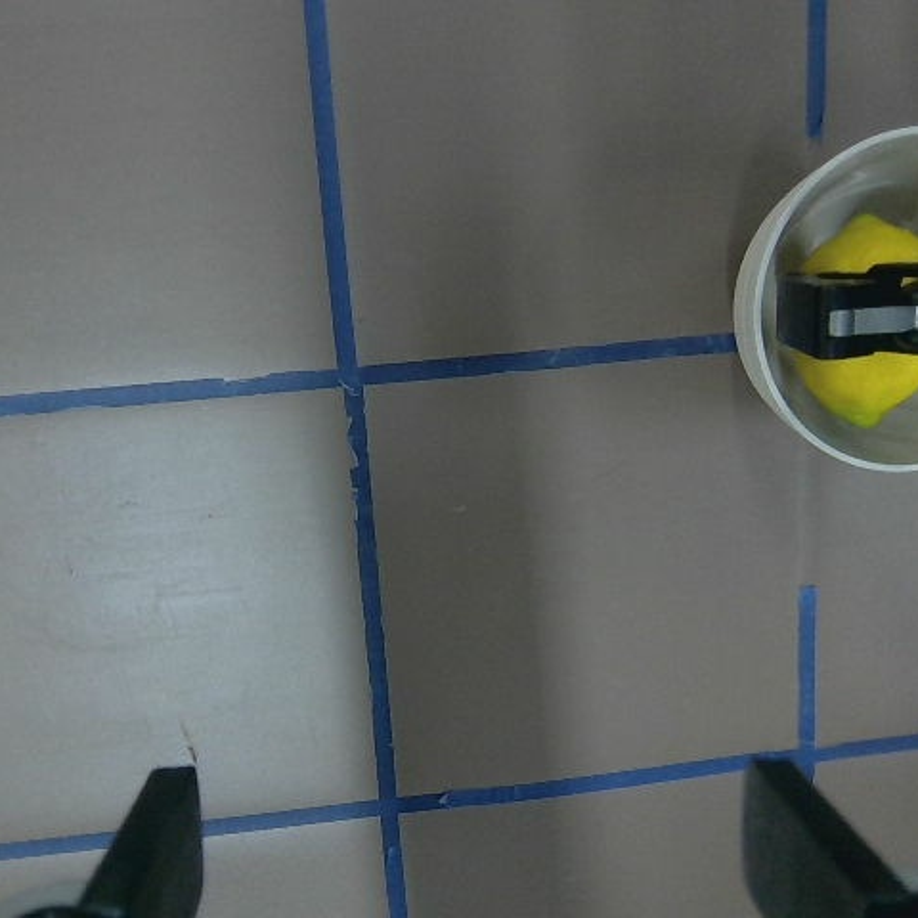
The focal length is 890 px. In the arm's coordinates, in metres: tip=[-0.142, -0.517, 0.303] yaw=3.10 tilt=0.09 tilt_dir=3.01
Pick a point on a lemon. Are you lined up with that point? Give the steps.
Lemon: pixel (857, 391)
Spot straight below the gripper: (375, 504)
Gap right in the image ≈ 0.226 m
Gap up in the image ≈ 0.056 m
Image right, in the arm's axes = (cos(yaw), sin(yaw)) = (cos(3.10), sin(3.10)) = (-0.999, 0.042)
Image up, in the arm's axes = (-sin(yaw), cos(yaw)) = (-0.042, -0.999)
Move = gap right · image right + gap up · image up = 0.226 · (-0.999, 0.042) + 0.056 · (-0.042, -0.999) = (-0.228, -0.046) m
Goal = tip + move = (-0.142, -0.517) + (-0.228, -0.046) = (-0.370, -0.563) m
Distance to move = √((-0.228)² + (-0.046)²) = 0.233 m
Lined up (within 0.02 m)? 0.233 ≥ 0.02, so no
